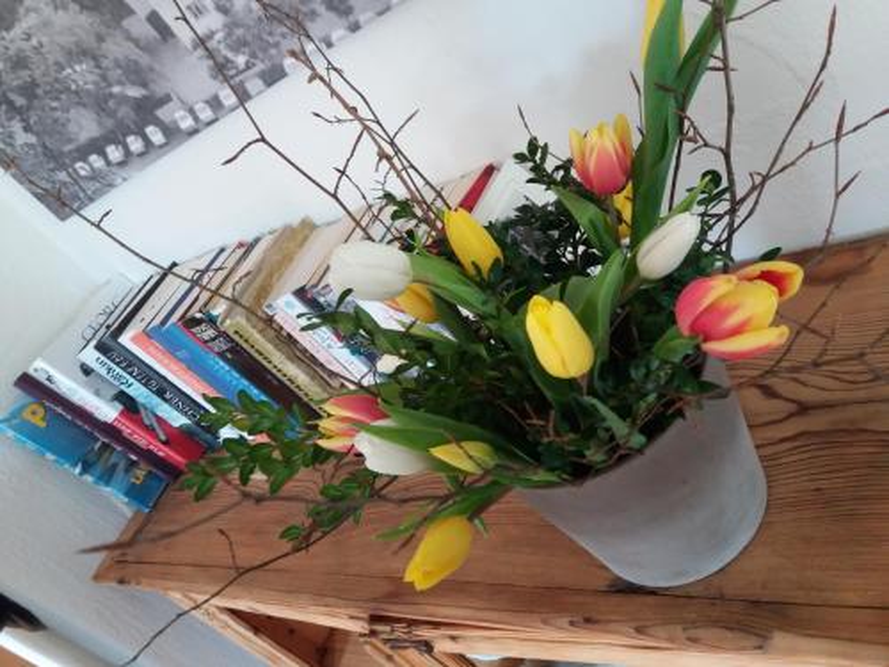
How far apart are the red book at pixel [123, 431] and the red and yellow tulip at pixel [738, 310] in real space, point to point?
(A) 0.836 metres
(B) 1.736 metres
A
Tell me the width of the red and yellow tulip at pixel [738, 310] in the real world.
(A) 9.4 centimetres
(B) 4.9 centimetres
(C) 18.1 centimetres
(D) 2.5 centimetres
B
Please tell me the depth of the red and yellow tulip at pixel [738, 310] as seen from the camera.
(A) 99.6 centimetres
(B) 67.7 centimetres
B
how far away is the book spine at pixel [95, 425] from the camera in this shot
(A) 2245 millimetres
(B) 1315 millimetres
B
